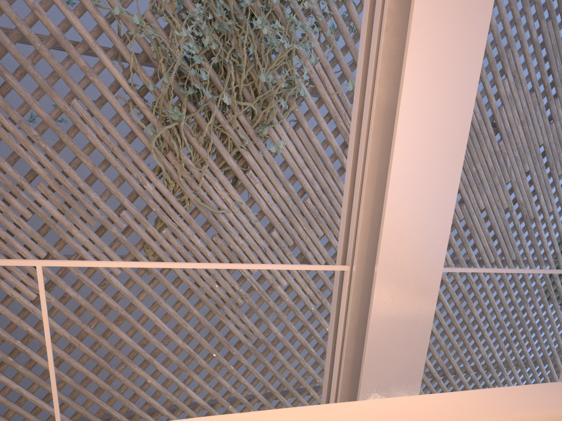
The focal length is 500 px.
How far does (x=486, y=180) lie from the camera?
10.7 feet

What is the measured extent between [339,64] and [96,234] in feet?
4.52

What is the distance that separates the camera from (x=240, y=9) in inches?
98.4

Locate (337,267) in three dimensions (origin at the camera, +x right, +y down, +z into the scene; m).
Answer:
(0.11, 0.11, 1.02)

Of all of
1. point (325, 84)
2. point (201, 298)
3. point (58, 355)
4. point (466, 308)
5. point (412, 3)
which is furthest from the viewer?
point (466, 308)

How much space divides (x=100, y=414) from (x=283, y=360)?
1.00 meters

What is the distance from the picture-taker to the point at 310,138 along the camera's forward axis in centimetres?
269

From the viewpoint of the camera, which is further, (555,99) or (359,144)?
(555,99)

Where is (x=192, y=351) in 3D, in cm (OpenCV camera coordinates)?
(-44, 66, 243)

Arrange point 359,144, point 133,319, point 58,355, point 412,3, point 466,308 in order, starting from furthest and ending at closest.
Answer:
1. point 466,308
2. point 133,319
3. point 58,355
4. point 359,144
5. point 412,3

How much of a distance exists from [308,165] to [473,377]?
198 centimetres

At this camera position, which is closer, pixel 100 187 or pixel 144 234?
pixel 144 234

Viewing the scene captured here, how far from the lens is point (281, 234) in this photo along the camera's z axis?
2.64 m

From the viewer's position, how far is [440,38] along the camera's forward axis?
96 centimetres

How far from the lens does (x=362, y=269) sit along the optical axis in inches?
40.3

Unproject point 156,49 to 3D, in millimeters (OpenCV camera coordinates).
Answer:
(-478, -573, 2317)

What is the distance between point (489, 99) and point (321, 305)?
1.47 m

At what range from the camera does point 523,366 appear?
12.1ft

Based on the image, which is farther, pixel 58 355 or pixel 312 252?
pixel 312 252

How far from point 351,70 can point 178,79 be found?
2.89 feet

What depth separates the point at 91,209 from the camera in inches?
86.9

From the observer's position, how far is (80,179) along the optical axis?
2192mm

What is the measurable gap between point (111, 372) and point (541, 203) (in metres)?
2.92
